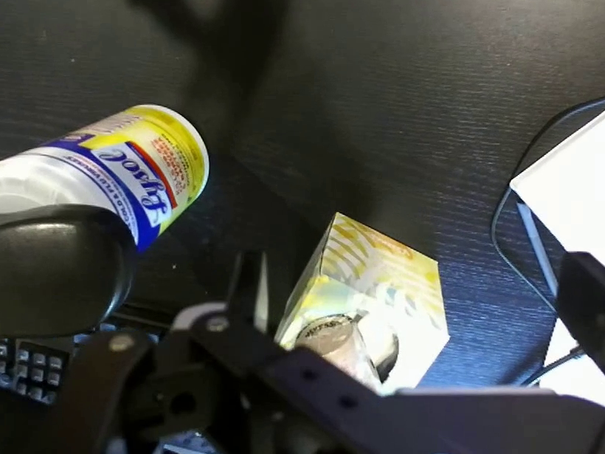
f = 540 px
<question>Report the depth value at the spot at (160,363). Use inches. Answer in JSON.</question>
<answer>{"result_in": 4.4}</answer>
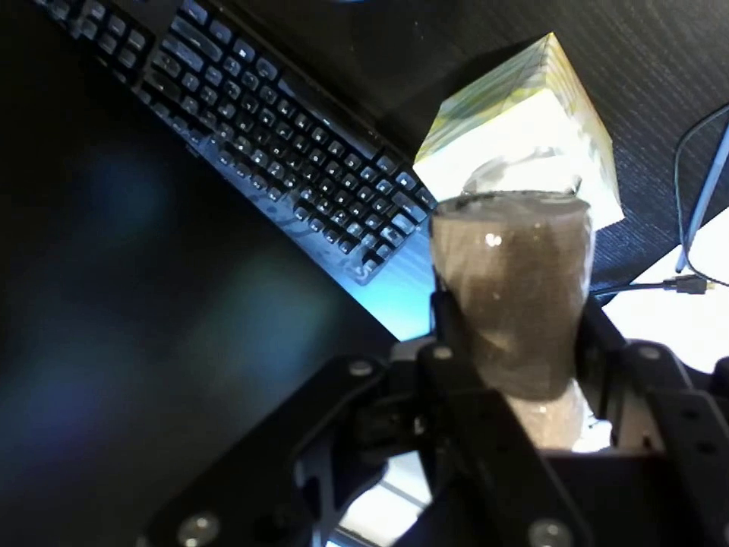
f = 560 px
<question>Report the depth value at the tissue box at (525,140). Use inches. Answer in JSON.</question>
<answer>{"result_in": 14.4}</answer>
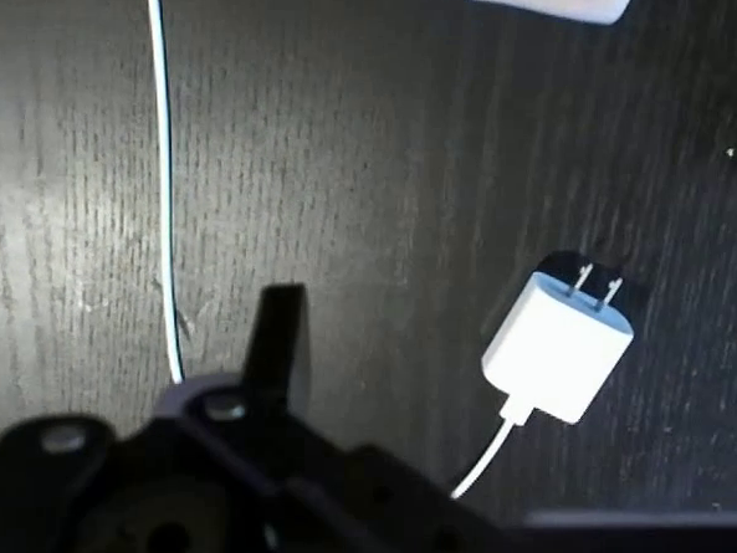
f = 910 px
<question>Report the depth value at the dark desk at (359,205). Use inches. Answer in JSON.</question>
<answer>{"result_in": 14.0}</answer>
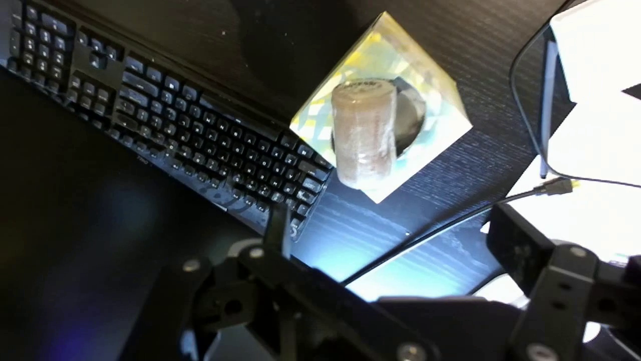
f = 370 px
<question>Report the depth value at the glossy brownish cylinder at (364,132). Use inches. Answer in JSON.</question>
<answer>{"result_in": 11.2}</answer>
